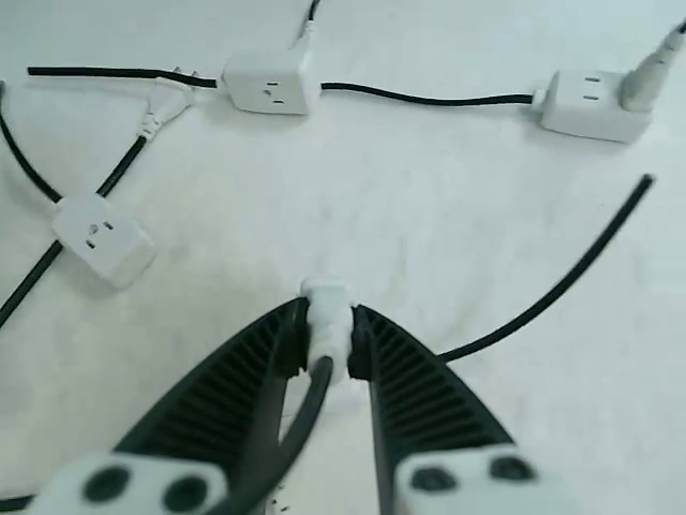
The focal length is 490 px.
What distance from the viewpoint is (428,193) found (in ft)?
0.814

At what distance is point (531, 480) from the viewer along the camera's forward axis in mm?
74

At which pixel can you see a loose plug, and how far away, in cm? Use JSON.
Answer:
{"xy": [162, 102], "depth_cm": 29.4}

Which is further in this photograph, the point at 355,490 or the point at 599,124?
the point at 599,124

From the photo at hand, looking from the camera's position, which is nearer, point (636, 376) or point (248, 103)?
point (636, 376)

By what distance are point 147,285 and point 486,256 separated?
0.546 feet

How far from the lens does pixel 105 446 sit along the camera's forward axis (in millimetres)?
213

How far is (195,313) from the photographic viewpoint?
0.770 feet

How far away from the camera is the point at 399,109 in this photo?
0.274 metres

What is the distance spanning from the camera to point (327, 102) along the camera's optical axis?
28.2 centimetres

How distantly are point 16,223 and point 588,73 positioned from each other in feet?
1.030

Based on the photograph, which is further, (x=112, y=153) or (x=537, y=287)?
(x=112, y=153)

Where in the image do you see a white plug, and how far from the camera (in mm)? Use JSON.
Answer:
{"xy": [324, 311], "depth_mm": 129}

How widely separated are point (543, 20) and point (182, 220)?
239 millimetres

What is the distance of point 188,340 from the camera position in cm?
22.9

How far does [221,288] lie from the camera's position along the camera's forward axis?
0.783 ft

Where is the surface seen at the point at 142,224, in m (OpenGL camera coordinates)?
(-0.104, 0.014, -0.261)

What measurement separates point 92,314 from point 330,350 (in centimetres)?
17.1

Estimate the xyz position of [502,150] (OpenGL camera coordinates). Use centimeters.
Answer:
(8.6, 5.2, -25.4)
